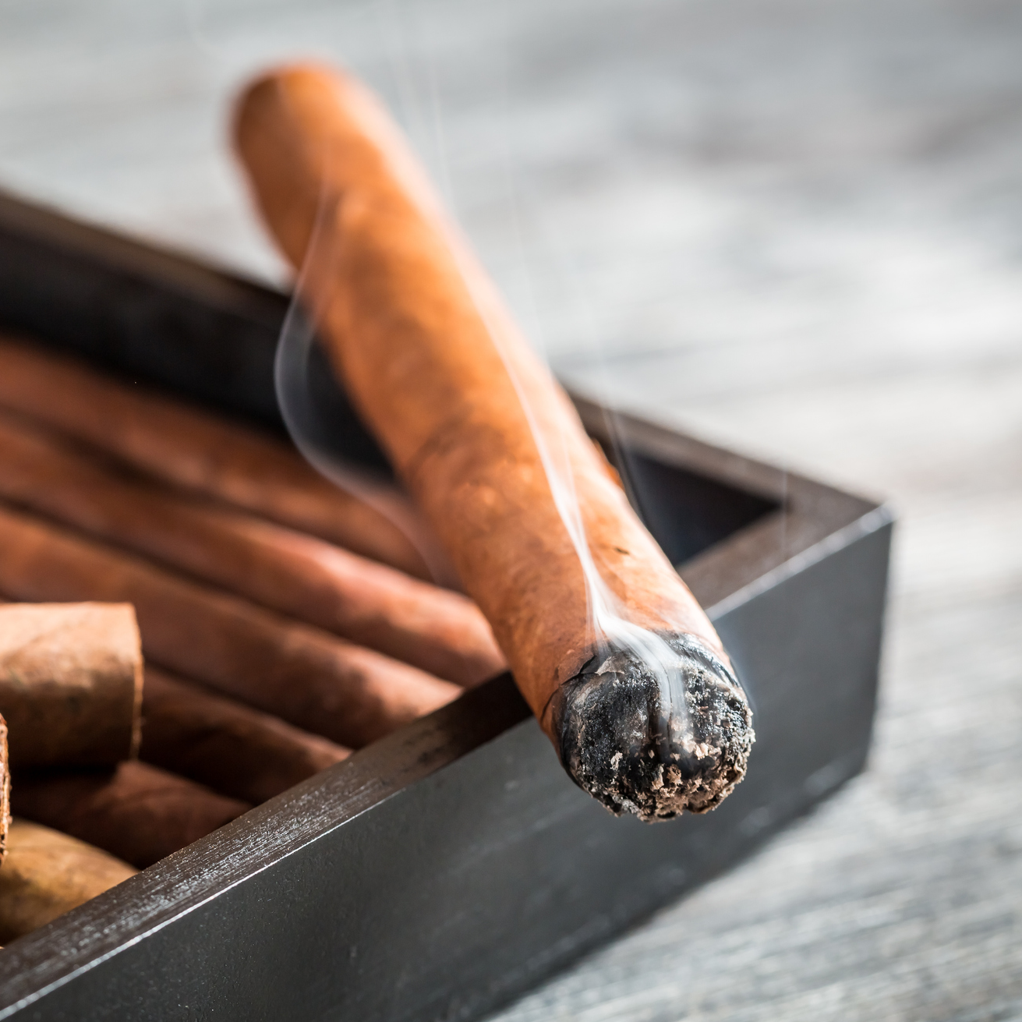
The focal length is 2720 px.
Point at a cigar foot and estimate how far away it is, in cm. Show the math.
Pixel: (648, 737)
Edge pixels: (556, 721), (753, 742)
Size in the image = √((753 − 556)² + (742 − 721)²) = 198 px
Real size ≈ 1.8 cm
Distance = focal length × real size ÷ size in the image = 2720 × 1.8 ÷ 198 = 24.7 cm
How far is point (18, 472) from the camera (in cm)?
33.6
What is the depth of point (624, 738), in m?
0.246
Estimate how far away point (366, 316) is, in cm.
31.5
